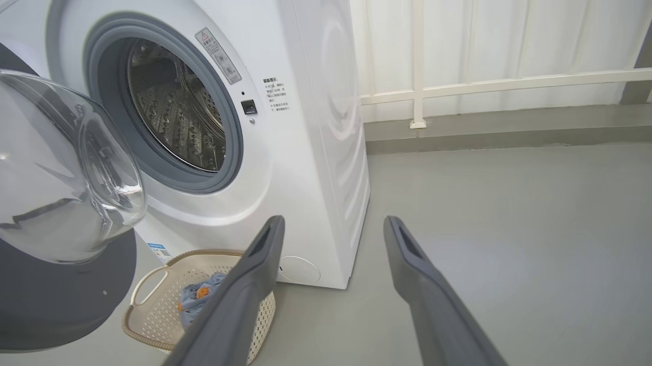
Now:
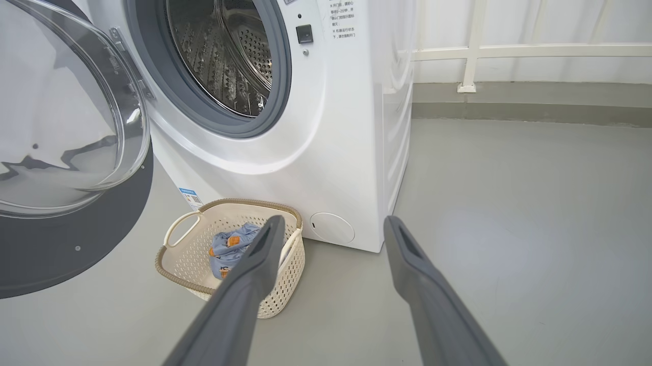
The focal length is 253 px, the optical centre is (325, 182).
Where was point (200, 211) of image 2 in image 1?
[168, 266]
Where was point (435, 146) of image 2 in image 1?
[395, 179]
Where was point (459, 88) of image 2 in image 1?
[411, 125]
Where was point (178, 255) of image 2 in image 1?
[146, 313]
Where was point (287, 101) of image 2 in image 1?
[241, 159]
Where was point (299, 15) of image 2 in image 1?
[242, 92]
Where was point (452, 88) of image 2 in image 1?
[405, 124]
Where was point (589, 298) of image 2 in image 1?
[536, 313]
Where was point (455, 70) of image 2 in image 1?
[407, 108]
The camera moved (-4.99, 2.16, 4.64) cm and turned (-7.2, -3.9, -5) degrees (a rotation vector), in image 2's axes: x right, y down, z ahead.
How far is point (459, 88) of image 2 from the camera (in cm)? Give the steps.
Match in image 1: (411, 125)
Lens distortion: small
With the camera's turn undone = (411, 125) rotated by (7.2, 3.9, 5) degrees = (441, 98)
Parallax in x = 441 - 459 = -18 px
Pixels from centre = 441 - 325 = 116 px
Depth = (focal length · move right - pixels from centre · move ahead) / parallax = (253 · (-4.99) - 116 · 4.64) / (-18) = (-1262.47 - 538.24) / (-18) = -1800.71 / (-18) = 100.0 cm
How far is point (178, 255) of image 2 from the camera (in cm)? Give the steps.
Match in image 1: (146, 313)
Lens distortion: small
With the camera's turn undone = (146, 313) rotated by (7.2, 3.9, 5) degrees = (170, 257)
Parallax in x = 170 - 178 = -8 px, too small to triangulate
Depth ≈ 52.7 cm
